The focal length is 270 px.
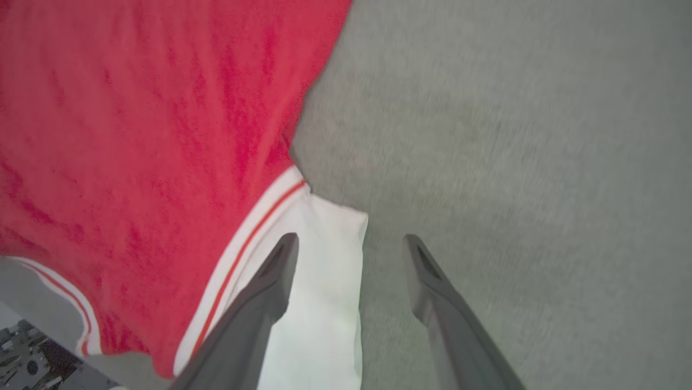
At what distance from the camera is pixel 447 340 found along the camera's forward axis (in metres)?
0.068

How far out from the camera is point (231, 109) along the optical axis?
0.619 ft

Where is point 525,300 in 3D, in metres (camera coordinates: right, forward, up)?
(0.109, 0.160, -0.064)

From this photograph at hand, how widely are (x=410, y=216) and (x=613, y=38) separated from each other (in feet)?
0.685

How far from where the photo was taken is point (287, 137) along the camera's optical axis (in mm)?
184

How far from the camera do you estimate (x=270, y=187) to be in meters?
0.177

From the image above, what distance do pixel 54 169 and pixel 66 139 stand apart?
0.025m

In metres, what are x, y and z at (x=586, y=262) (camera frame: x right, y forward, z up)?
(0.149, 0.162, -0.042)

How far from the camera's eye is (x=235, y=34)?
19.6cm

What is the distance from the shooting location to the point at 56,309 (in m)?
0.185

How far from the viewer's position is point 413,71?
187 mm

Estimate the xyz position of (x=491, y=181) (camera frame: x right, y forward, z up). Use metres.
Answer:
(0.093, 0.172, 0.008)

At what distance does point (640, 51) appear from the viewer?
18.8 cm

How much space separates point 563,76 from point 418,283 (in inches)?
7.74

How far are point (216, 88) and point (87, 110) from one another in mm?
108

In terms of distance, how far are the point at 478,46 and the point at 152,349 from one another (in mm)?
307

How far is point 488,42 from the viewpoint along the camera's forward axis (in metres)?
0.190

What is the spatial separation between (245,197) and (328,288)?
8.1cm
